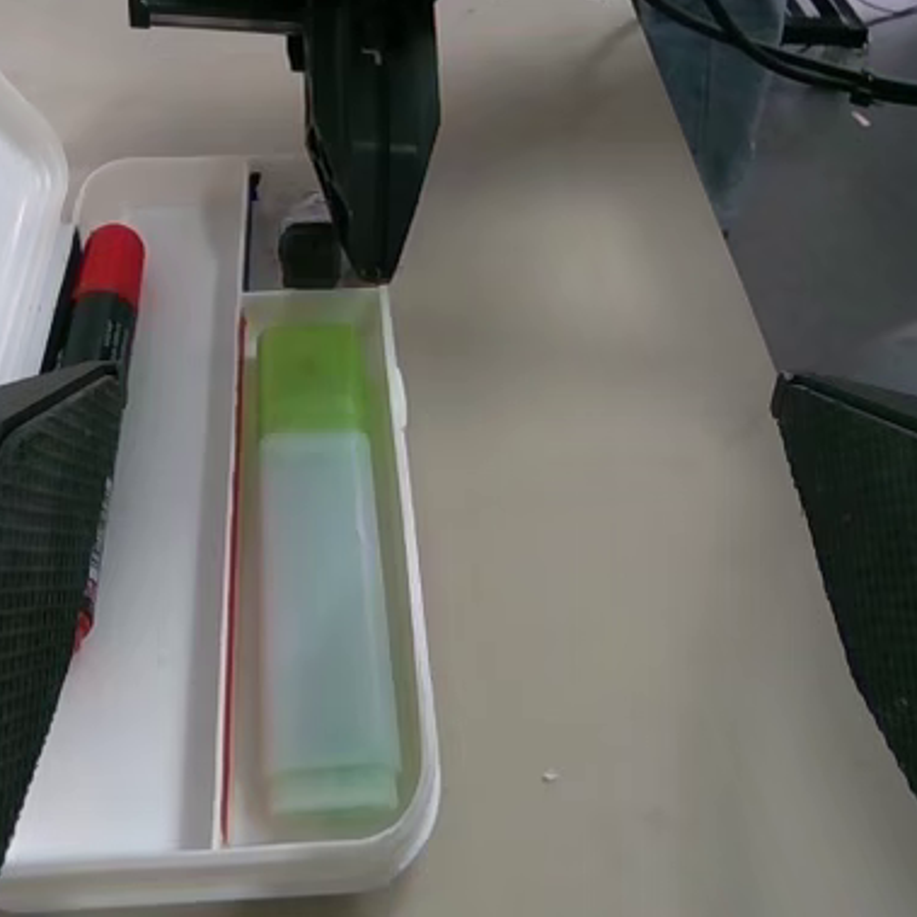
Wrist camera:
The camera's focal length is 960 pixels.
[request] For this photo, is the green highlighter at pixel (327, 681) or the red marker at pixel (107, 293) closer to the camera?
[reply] the green highlighter
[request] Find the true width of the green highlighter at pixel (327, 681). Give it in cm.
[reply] around 2.4 cm
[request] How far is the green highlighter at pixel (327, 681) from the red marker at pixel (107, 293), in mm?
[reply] around 115 mm
